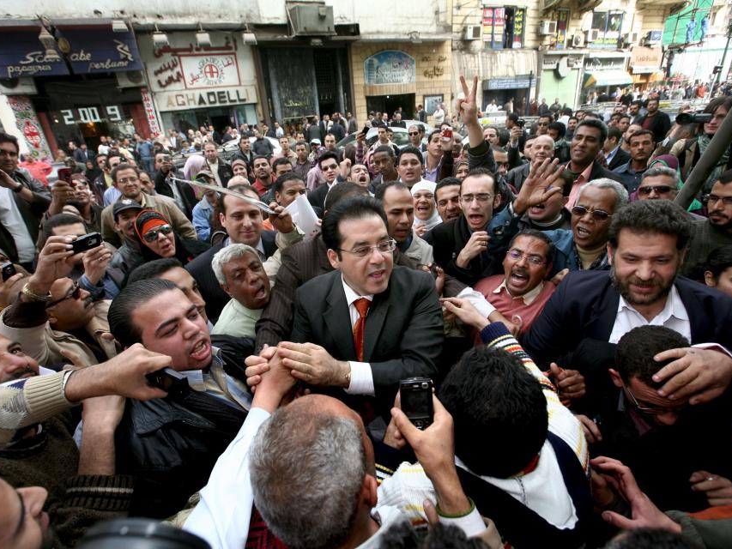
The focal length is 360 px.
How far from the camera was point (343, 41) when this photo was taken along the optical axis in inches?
781

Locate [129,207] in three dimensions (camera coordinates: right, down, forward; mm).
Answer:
(-2482, -704, 3769)

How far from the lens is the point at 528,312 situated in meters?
2.53

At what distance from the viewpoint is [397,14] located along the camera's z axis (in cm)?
2031

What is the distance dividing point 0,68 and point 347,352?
1901 cm

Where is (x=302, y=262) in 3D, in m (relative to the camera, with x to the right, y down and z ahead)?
(-0.45, -0.08, 2.58)

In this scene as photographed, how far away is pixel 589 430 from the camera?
1.82 meters

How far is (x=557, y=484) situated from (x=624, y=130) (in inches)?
393

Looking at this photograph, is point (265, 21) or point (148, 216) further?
point (265, 21)

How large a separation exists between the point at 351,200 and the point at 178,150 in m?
14.8

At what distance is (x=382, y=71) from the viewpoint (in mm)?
21536

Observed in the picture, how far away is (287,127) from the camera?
64.1 ft

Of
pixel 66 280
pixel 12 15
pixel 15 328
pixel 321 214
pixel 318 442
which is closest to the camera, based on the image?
pixel 318 442

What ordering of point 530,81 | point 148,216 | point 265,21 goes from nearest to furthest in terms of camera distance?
point 148,216 → point 265,21 → point 530,81

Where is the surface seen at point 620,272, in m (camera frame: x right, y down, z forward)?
(1.37, -0.01, 1.98)

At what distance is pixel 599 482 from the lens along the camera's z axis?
5.38 ft

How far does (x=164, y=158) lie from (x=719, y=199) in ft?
25.5

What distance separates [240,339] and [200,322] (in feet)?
1.37

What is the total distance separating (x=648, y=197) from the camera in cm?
335

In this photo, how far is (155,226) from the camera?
348 centimetres

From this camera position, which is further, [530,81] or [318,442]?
[530,81]

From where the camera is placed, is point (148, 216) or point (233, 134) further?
point (233, 134)

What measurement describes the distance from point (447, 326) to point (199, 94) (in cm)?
1911
